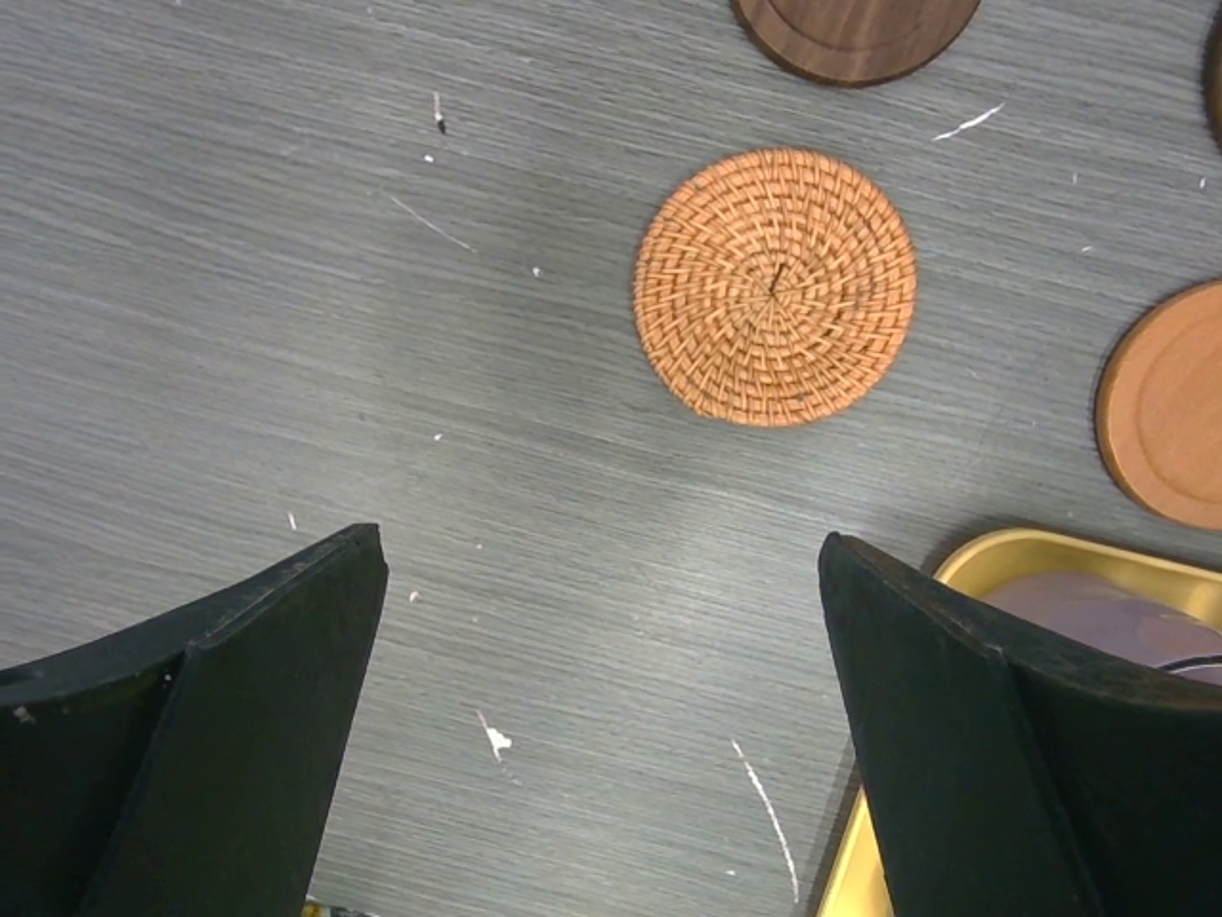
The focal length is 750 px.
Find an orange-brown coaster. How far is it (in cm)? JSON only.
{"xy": [1169, 402], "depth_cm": 26.3}
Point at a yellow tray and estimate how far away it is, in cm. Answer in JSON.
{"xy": [1012, 558], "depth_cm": 27.3}
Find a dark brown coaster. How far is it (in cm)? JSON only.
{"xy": [856, 29], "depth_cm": 24.8}
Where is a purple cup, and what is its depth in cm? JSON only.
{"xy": [1117, 614], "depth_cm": 22.8}
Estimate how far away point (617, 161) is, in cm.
26.5
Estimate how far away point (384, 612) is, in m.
0.300
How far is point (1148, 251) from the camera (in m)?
0.261
